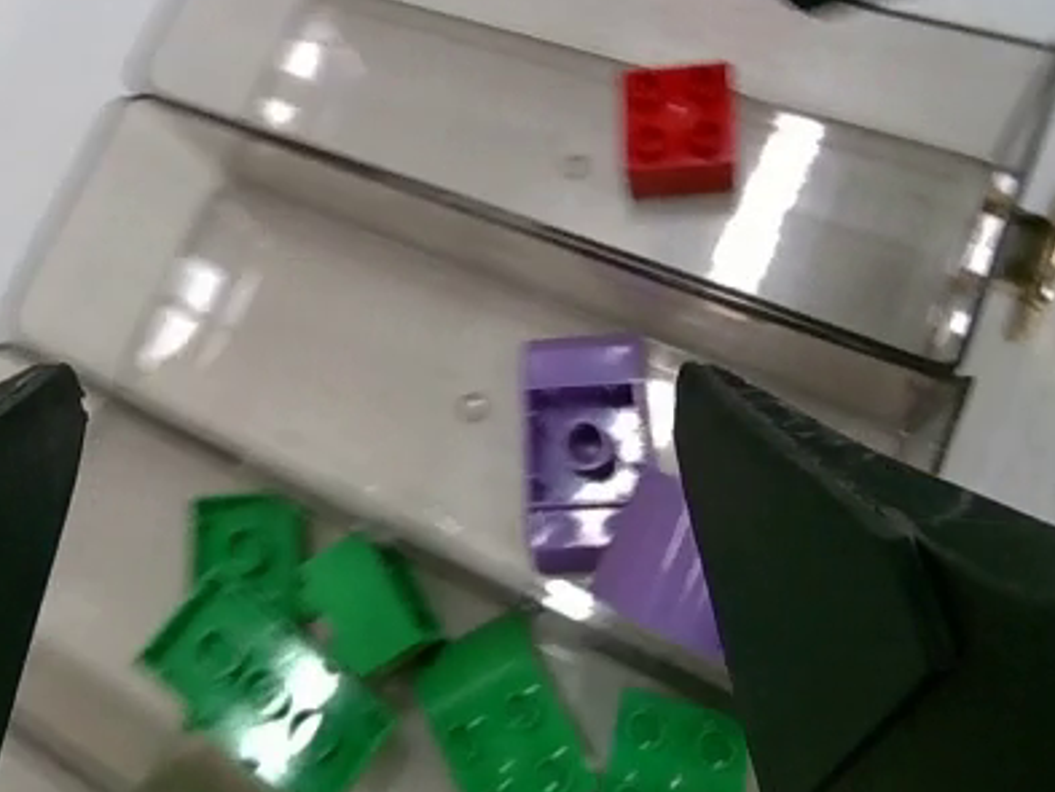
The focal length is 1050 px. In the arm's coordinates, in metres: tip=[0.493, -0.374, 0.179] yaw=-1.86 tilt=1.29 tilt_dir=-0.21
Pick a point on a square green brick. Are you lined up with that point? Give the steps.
Square green brick: pixel (675, 787)
Spot straight below the gripper: (540, 524)
Gap right in the image ≈ 0.027 m
Gap up in the image ≈ -0.061 m
Image right, in the arm's axes = (cos(yaw), sin(yaw)) = (cos(-1.86), sin(-1.86)) = (-0.285, -0.958)
Image up, in the arm's axes = (-sin(yaw), cos(yaw)) = (0.958, -0.285)
Move = gap right · image right + gap up · image up = 0.027 · (-0.285, -0.958) + (-0.061) · (0.958, -0.285) = (-0.066, -0.008) m
Target = tip + move = (0.493, -0.374) + (-0.066, -0.008) = (0.427, -0.382) m
Distance to move = √((-0.066)² + (-0.008)²) = 0.066 m
Lined up (within 0.02 m)? 0.066 ≥ 0.02, so no
